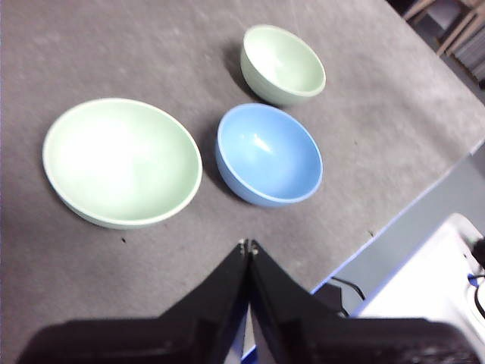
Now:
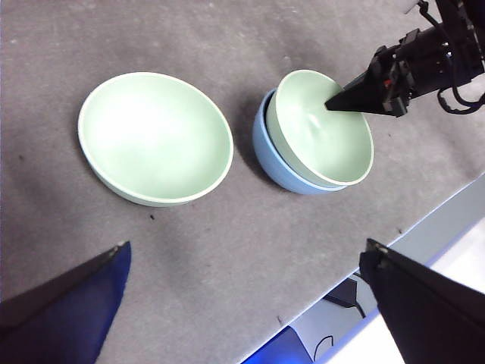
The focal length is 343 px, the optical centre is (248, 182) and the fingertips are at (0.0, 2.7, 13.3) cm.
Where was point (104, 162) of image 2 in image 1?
[72, 189]
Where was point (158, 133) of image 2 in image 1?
[127, 157]
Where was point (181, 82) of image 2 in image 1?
[147, 106]
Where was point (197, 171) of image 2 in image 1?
[167, 190]
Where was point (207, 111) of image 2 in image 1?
[174, 131]
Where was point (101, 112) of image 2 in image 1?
[67, 140]
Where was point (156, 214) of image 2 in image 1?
[128, 237]
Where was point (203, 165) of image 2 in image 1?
[173, 184]
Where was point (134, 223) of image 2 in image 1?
[105, 247]
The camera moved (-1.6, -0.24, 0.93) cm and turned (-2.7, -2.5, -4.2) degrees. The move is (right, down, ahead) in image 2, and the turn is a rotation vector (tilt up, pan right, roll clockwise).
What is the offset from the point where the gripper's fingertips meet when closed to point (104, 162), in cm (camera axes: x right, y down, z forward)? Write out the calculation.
Match in image 1: (72, 189)
Lens distortion: small
Without the rotation = (72, 189) rotated by (2.7, 2.5, 4.2) degrees = (91, 161)
Parallax in x = 91 - 104 = -13 px
Pixels from centre = 91 - 248 = -157 px
Depth = (focal length · move right - pixels from centre · move ahead) / parallax = (343 · (-1.6) - (-157) · 0.93) / (-13) = (-548.8 - (-146.01)) / (-13) = -402.79 / (-13) = 31.0 cm
Right of the camera = (x - centre x) · depth / focal length = (104 - 248) · 31.0 / 343 = -13.0 cm
Down from the camera = (y - centre y) · depth / focal length = (162 - 182) · 31.0 / 343 = -1.8 cm
Offset = (right, down, depth) - fingertips = (-13.0, -1.8, 31.0) - (0.0, 2.7, 13.3) = (-13.0, -4.5, 17.7) cm
Would closing now pinch that exact spot? no
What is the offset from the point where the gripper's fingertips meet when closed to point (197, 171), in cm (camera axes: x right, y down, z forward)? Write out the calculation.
Match in image 1: (167, 190)
Lens distortion: small
Without the rotation = (167, 190) rotated by (2.7, 2.5, 4.2) degrees = (183, 168)
Parallax in x = 183 - 197 = -14 px
Pixels from centre = 183 - 248 = -65 px
Depth = (focal length · move right - pixels from centre · move ahead) / parallax = (343 · (-1.6) - (-65) · 0.93) / (-14) = (-548.8 - (-60.45)) / (-14) = -488.35 / (-14) = 34.9 cm
Right of the camera = (x - centre x) · depth / focal length = (197 - 248) · 34.9 / 343 = -5.2 cm
Down from the camera = (y - centre y) · depth / focal length = (171 - 182) · 34.9 / 343 = -1.1 cm
Offset = (right, down, depth) - fingertips = (-5.2, -1.1, 34.9) - (0.0, 2.7, 13.3) = (-5.2, -3.8, 21.6) cm
Would closing now pinch that exact spot? no
